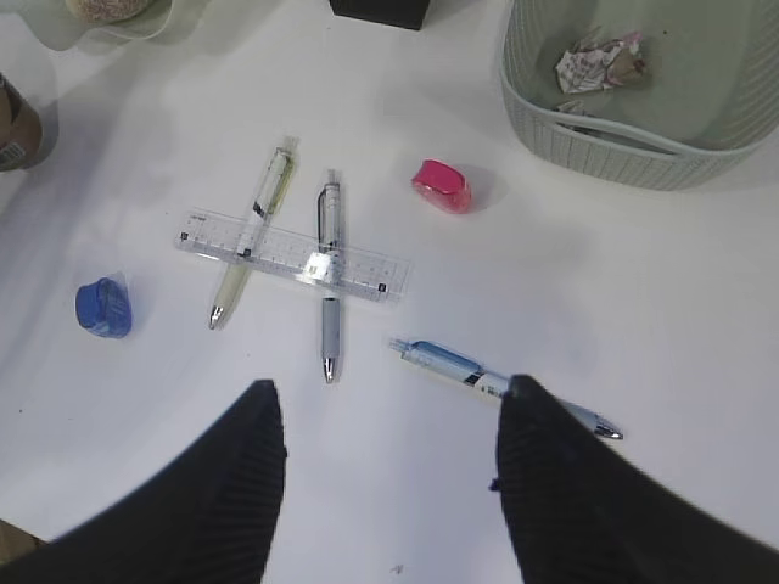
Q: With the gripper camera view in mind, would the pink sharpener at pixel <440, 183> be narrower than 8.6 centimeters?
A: yes
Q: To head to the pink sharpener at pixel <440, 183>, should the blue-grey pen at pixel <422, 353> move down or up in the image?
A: up
